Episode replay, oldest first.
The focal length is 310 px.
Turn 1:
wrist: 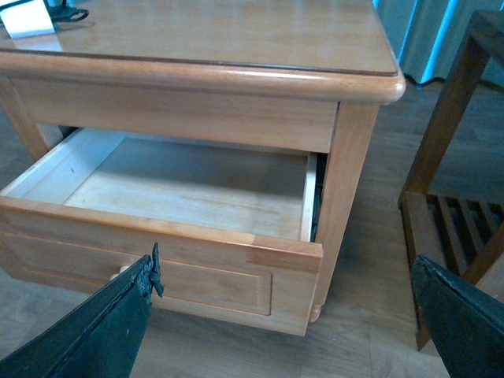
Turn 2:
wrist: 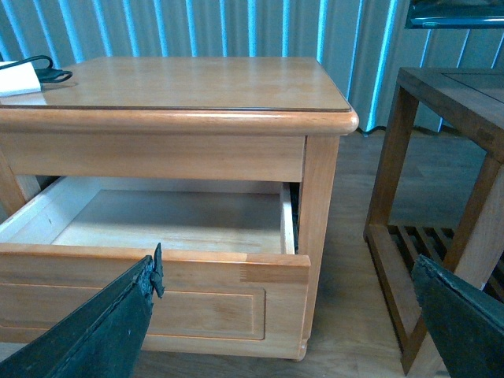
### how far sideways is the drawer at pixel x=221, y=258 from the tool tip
3.5 cm to the left.

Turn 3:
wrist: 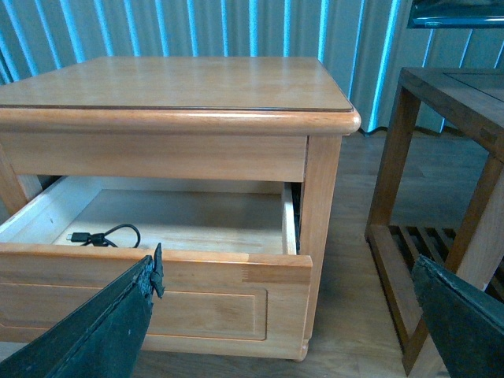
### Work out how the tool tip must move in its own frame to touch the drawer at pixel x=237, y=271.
2.2 cm to the left, 12.8 cm down and 12.8 cm forward.

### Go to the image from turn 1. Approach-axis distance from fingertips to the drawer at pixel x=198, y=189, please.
Roughly 32.6 cm.

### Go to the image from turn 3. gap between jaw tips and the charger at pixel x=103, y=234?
Roughly 40.7 cm.

